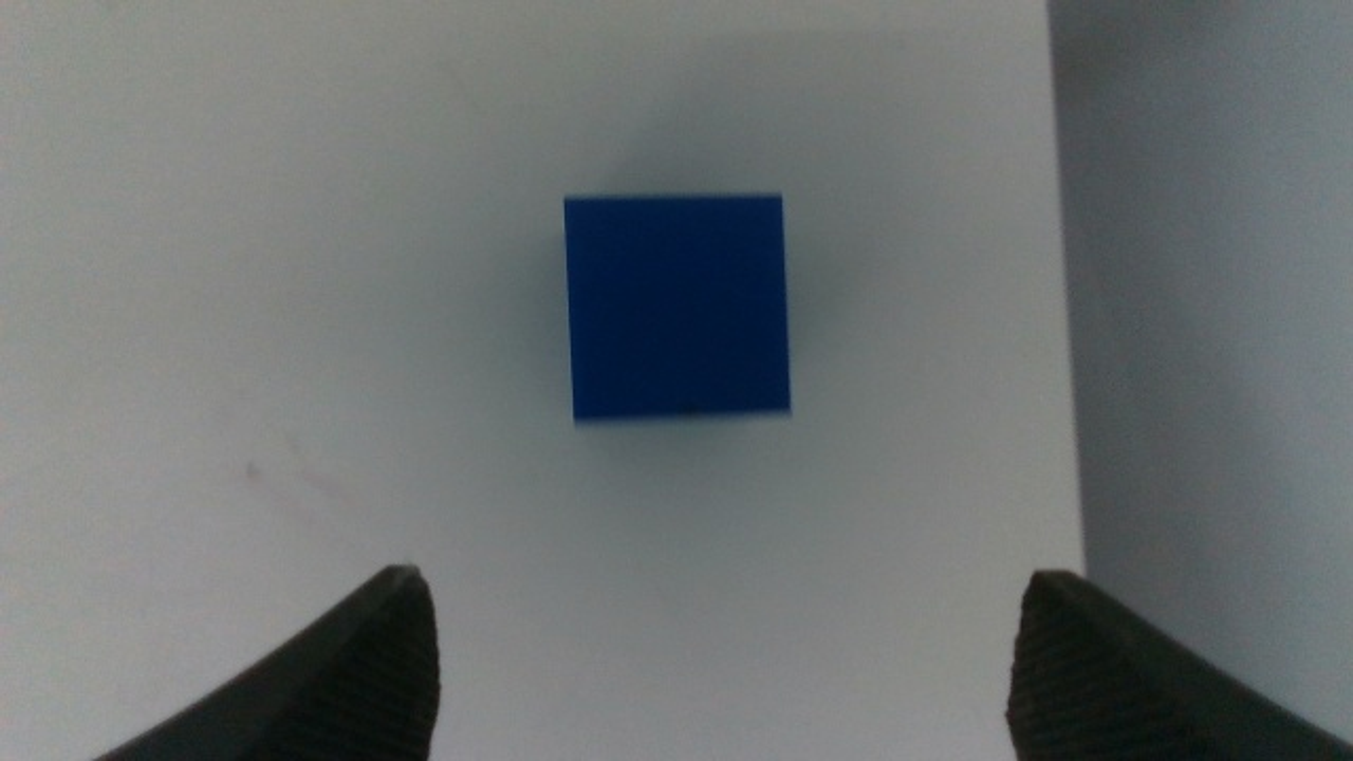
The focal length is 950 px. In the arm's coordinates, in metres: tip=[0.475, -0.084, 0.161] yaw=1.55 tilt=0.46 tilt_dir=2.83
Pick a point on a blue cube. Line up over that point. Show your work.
Blue cube: at (677, 307)
Going straight down, the gripper lands at: (624, 546)
Gap right in the image ≈ 0.008 m
Gap up in the image ≈ 0.059 m
Image right, in the arm's axes = (cos(yaw), sin(yaw)) = (cos(1.55), sin(1.55)) = (0.021, 1.000)
Image up, in the arm's axes = (-sin(yaw), cos(yaw)) = (-1.000, 0.021)
Move = gap right * image right + gap up * image up = 0.008 * (0.021, 1.000) + 0.059 * (-1.000, 0.021) = (-0.059, 0.009) m
Goal = tip + move = (0.475, -0.084) + (-0.059, 0.009) = (0.416, -0.075) m
Distance to move = sqrt((-0.059)^2 + 0.009^2) = 0.060 m
Already lined up (within 0.02 m)? 0.060 >= 0.02, so no
